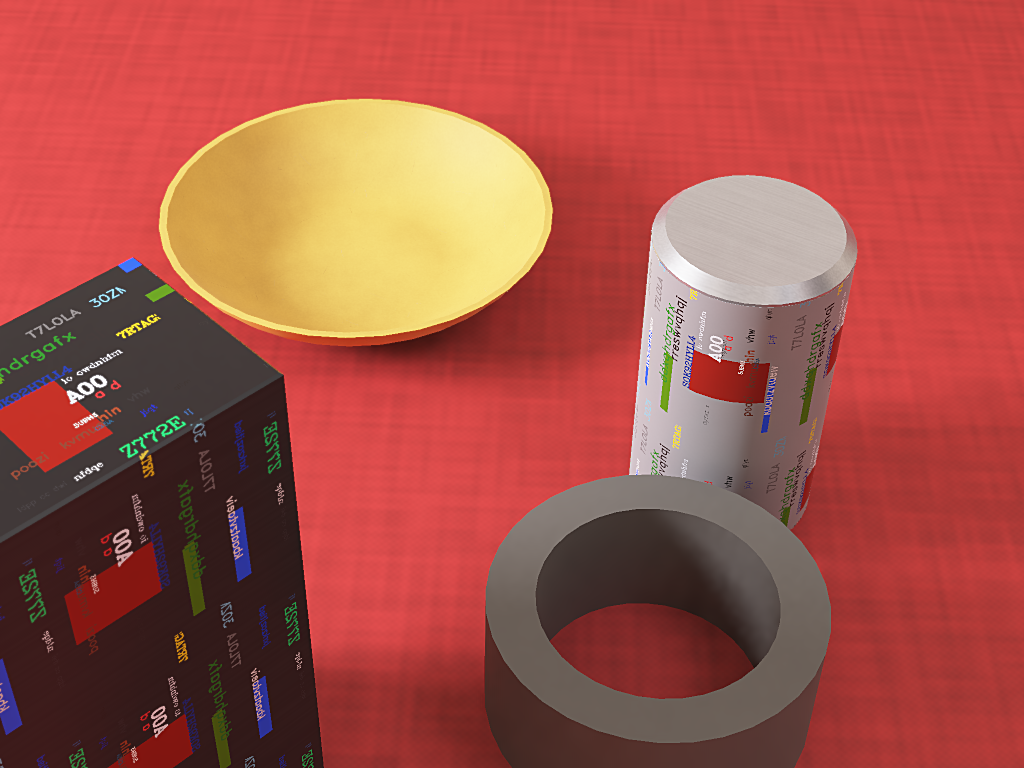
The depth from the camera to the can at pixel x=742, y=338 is 0.530 meters.
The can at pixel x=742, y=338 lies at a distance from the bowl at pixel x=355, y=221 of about 0.253 meters.
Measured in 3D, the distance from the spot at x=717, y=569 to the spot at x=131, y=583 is 0.219 meters.
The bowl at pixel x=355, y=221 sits 0.733 meters from the camera.
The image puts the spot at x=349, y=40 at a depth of 0.848 meters.
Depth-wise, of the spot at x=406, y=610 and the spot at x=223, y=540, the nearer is the spot at x=223, y=540.
